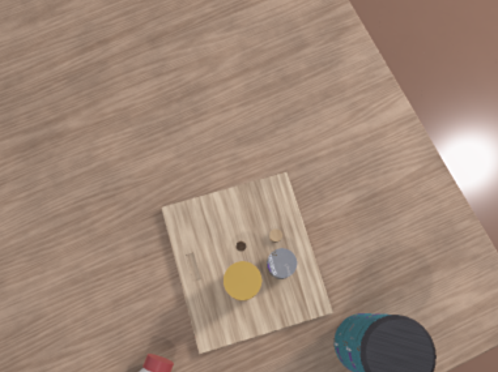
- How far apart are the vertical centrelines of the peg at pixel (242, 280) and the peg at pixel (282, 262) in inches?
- 1.9 inches.
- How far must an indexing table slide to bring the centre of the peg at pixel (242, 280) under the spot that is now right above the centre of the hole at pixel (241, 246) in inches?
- 1.7 inches.
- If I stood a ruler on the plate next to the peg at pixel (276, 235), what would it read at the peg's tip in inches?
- 0.3 inches.
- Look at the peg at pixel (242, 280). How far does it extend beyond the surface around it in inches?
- 2.2 inches.
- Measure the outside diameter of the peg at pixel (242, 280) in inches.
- 1.5 inches.
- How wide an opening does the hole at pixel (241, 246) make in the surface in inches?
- 0.5 inches.
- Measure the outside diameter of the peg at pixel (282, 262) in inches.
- 1.3 inches.
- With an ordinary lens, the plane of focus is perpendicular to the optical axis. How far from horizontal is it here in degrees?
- 16 degrees.
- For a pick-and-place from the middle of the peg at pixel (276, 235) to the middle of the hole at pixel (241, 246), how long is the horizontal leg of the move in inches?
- 1.7 inches.
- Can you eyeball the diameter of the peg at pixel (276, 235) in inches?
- 0.6 inches.
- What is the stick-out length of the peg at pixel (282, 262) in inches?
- 0.9 inches.
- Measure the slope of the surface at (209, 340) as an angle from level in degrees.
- 0 degrees.
